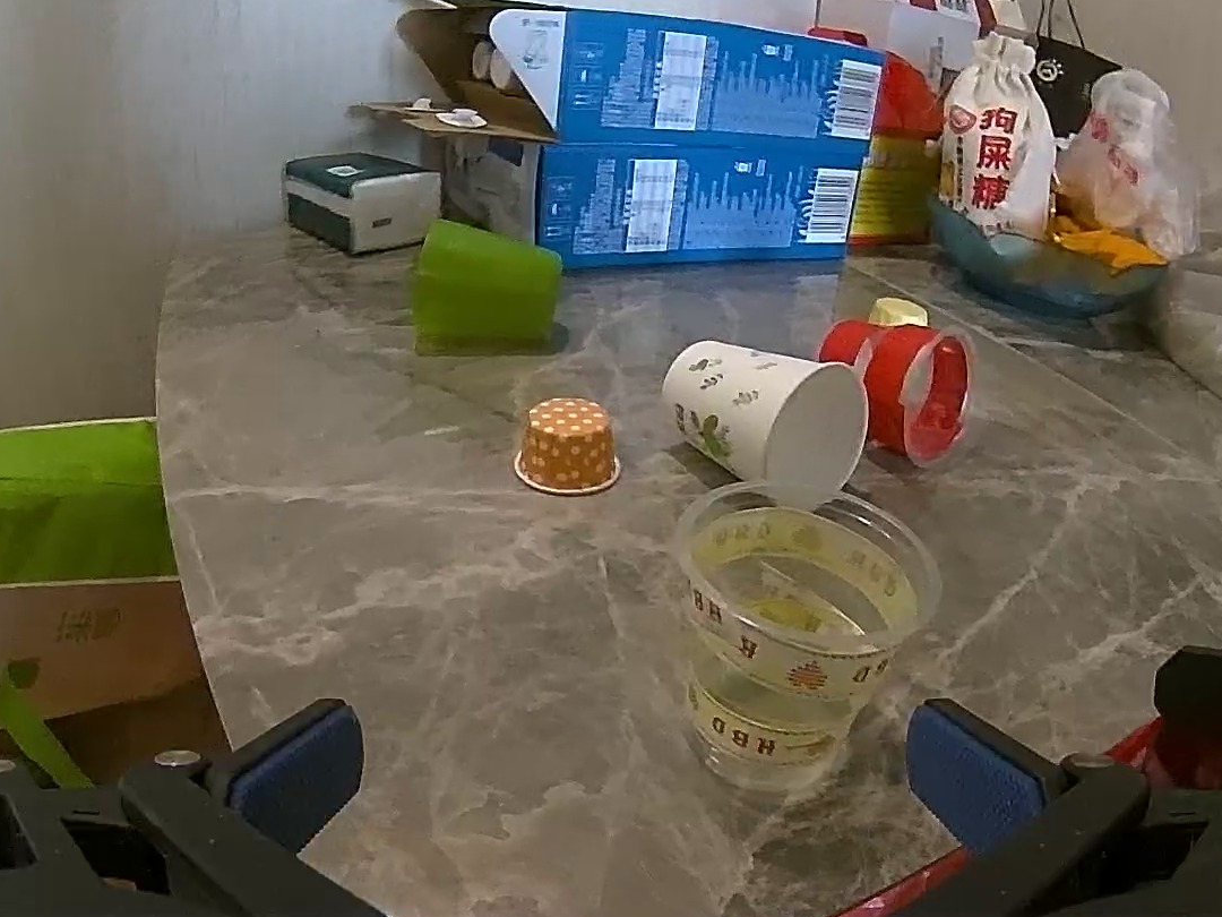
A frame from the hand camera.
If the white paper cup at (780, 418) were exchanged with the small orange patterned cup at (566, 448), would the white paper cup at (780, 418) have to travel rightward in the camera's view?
No
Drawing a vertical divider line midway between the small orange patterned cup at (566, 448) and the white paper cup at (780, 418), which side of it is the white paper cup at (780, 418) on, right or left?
Right
